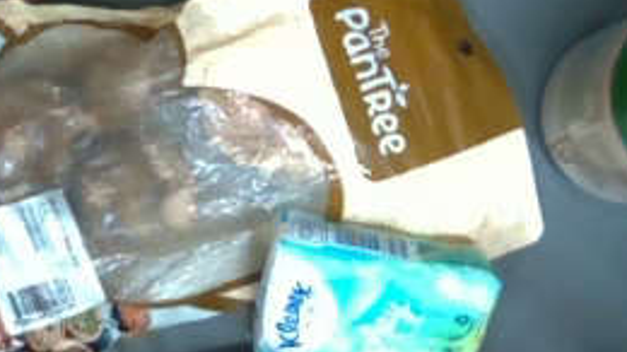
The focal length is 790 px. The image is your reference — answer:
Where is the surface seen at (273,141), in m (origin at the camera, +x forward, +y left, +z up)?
(0.274, 0.015, 0.012)

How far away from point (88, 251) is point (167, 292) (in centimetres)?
3.5

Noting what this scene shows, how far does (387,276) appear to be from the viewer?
0.272 m

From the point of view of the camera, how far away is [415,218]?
29.1cm

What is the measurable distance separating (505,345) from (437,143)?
8.5 centimetres

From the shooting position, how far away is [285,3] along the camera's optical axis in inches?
10.78

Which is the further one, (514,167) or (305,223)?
(514,167)

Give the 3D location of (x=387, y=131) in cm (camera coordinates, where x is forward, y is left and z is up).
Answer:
(28.2, -2.4, 1.5)

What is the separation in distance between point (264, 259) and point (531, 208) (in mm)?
101

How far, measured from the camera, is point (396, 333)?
0.918 feet

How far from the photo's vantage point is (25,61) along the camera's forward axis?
0.273 meters

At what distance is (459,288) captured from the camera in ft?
0.903

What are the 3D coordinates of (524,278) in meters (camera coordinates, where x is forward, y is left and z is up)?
(0.316, -0.077, -0.039)

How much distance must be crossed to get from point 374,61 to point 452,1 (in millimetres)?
46

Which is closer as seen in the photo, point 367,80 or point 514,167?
point 367,80

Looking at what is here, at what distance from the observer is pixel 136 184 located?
0.276 metres

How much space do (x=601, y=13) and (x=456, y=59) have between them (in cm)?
6.5

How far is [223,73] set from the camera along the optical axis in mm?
267

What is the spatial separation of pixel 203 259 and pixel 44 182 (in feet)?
0.215

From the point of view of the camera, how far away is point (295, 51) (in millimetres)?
272
